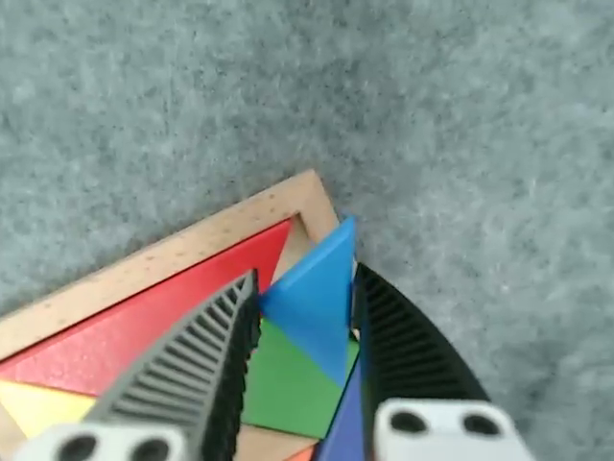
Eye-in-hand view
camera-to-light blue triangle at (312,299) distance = 119 mm
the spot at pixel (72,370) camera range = 127 mm
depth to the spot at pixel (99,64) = 124 mm
